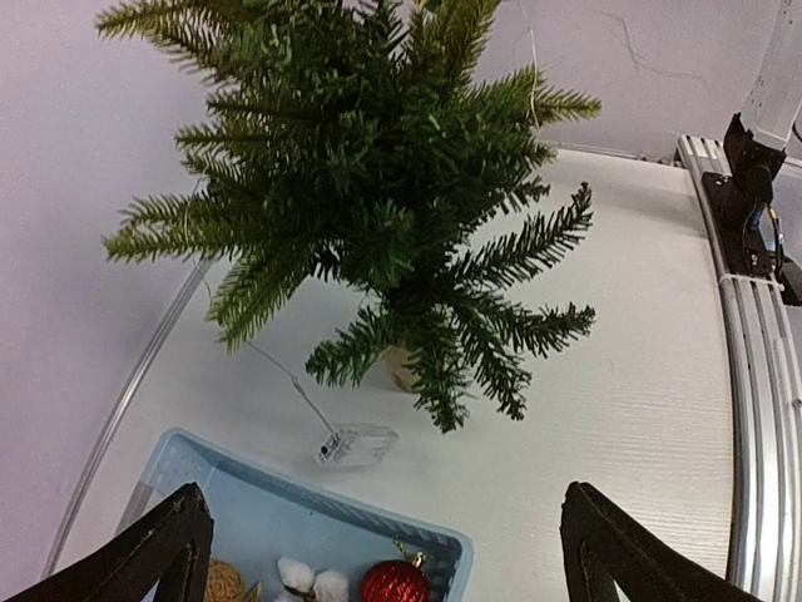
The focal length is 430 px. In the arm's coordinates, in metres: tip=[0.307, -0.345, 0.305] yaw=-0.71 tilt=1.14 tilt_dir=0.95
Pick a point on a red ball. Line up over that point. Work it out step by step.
Red ball: at (394, 580)
Going straight down, the gripper lands at: (449, 568)
Gap right in the image: about -0.041 m
Gap up in the image: about -0.010 m
Image right, in the arm's axes = (cos(yaw), sin(yaw)) = (cos(-0.71), sin(-0.71)) = (0.758, -0.652)
Image up, in the arm's axes = (-sin(yaw), cos(yaw)) = (0.652, 0.758)
Move = gap right * image right + gap up * image up = -0.041 * (0.758, -0.652) + (-0.010) * (0.652, 0.758) = (-0.038, 0.019) m
Goal = tip + move = (0.307, -0.345) + (-0.038, 0.019) = (0.269, -0.326) m
Distance to move = sqrt((-0.038)^2 + 0.019^2) = 0.042 m
Already lined up (within 0.02 m)? 0.042 >= 0.02, so no
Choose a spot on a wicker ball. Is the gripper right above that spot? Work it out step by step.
Wicker ball: at (223, 582)
Going straight down, the gripper lands at: (449, 568)
Gap right in the image: about -0.194 m
Gap up in the image: about -0.024 m
Image right, in the arm's axes = (cos(yaw), sin(yaw)) = (cos(-0.71), sin(-0.71)) = (0.758, -0.652)
Image up, in the arm's axes = (-sin(yaw), cos(yaw)) = (0.652, 0.758)
Move = gap right * image right + gap up * image up = -0.194 * (0.758, -0.652) + (-0.024) * (0.652, 0.758) = (-0.163, 0.108) m
Goal = tip + move = (0.307, -0.345) + (-0.163, 0.108) = (0.144, -0.237) m
Distance to move = sqrt((-0.163)^2 + 0.108^2) = 0.196 m
Lined up (within 0.02 m)? 0.196 >= 0.02, so no
